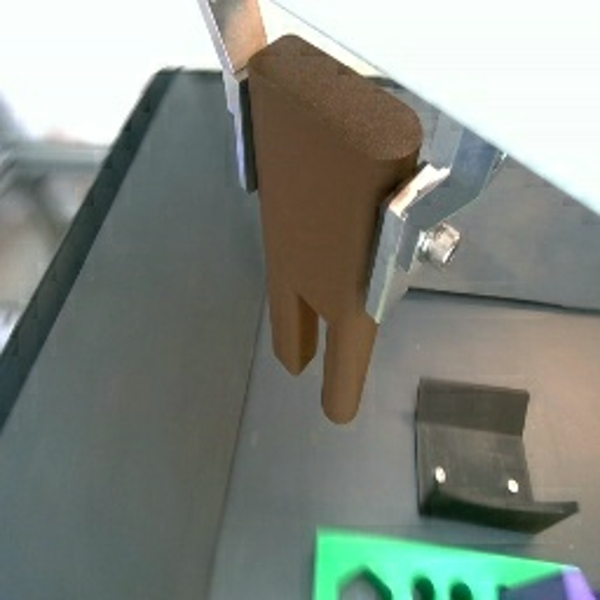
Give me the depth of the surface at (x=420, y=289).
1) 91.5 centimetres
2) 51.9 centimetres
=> 2)
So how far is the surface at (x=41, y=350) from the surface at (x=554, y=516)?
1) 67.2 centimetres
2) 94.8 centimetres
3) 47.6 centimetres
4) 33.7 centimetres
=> 3)
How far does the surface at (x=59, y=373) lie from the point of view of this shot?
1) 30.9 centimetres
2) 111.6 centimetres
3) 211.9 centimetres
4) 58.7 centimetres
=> 1)
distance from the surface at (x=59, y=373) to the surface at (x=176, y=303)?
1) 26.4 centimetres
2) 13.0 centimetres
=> 2)
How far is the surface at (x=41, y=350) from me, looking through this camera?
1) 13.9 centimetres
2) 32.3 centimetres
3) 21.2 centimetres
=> 2)
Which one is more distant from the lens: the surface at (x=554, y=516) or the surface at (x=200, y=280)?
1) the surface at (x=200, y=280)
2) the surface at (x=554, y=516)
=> 1)
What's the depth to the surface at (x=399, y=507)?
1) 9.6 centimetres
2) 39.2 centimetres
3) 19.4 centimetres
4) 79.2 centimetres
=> 2)
